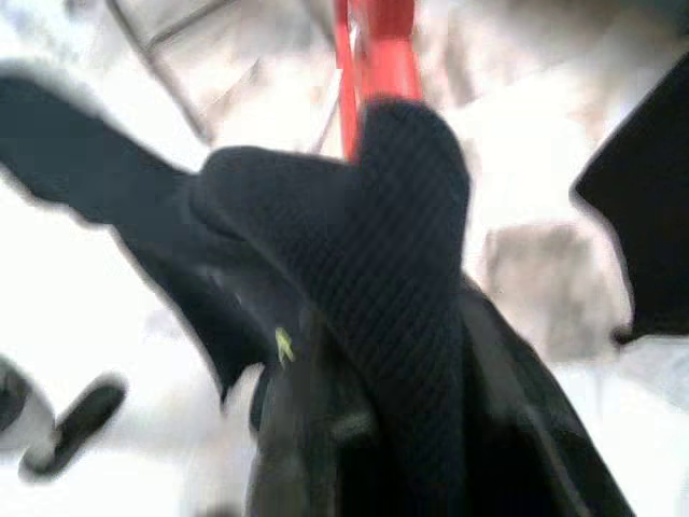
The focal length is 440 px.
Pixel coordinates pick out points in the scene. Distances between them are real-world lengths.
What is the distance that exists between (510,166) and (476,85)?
246 mm

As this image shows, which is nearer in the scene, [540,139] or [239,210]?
[239,210]

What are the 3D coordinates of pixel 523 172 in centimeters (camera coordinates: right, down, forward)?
(42.1, -18.7, 101.7)

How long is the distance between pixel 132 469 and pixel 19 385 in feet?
1.005

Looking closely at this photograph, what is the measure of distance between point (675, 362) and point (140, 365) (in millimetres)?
1047

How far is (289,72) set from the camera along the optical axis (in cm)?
106.9

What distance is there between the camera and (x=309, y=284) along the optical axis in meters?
0.062

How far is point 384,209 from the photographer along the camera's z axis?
0.058m

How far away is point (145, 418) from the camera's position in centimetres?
75.6

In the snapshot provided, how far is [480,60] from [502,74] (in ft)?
0.224

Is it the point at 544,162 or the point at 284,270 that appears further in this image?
the point at 544,162

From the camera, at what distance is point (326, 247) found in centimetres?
6.0

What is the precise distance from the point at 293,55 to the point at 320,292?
115.2cm

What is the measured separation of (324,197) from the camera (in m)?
0.062

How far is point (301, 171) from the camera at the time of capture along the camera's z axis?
2.60 inches

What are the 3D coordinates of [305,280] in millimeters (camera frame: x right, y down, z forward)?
(-6, 4, 62)

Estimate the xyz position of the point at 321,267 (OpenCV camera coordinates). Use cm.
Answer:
(-0.3, 0.2, 6.1)

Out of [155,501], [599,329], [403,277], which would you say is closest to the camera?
[403,277]

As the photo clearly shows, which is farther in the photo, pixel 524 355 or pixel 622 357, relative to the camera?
pixel 622 357

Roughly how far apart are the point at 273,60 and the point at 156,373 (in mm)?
775

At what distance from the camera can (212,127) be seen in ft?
3.241

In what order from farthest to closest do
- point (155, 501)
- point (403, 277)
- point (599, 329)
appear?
point (599, 329) > point (155, 501) > point (403, 277)

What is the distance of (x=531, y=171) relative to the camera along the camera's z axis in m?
1.020
